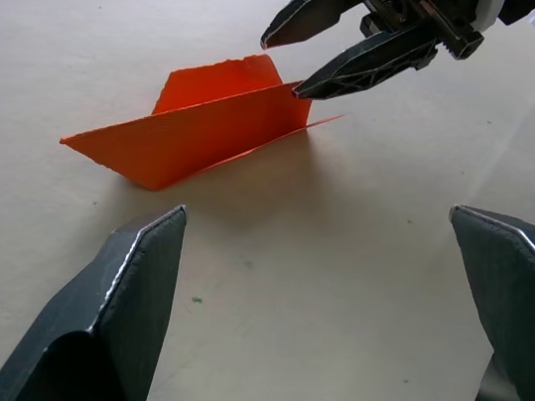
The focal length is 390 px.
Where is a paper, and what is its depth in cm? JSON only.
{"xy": [220, 110], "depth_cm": 18.6}
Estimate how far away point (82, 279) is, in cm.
6.6
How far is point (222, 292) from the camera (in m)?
0.173
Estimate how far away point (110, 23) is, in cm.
25.9
